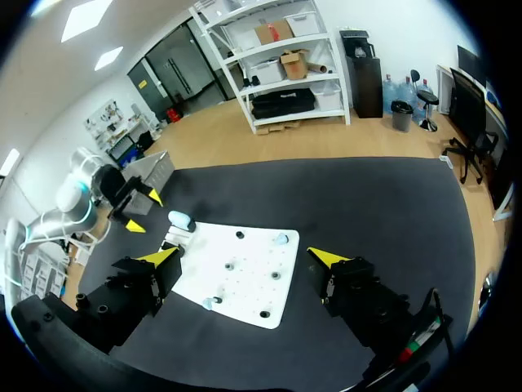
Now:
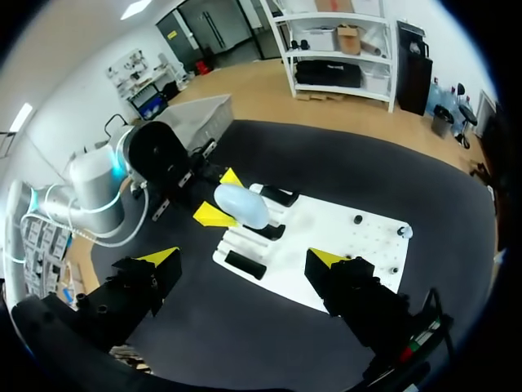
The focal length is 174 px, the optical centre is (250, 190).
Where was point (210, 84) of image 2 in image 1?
[181, 131]
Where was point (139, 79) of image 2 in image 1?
[115, 131]
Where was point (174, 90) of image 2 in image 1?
[148, 140]
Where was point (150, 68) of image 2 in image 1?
[125, 119]
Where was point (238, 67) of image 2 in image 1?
[205, 111]
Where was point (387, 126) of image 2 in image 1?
[346, 140]
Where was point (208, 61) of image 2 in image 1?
[178, 108]
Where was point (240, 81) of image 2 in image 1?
[207, 125]
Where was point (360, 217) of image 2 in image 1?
[241, 233]
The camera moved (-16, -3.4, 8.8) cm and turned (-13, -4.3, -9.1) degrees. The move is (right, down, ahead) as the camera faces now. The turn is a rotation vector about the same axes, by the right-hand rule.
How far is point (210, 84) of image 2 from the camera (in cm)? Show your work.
In image 1: (181, 131)
Lens distortion: too large to triangulate
Estimated depth ~ 299.5 cm
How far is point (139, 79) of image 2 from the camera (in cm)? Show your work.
In image 1: (115, 131)
Lens distortion: too large to triangulate
Estimated depth ~ 271.8 cm
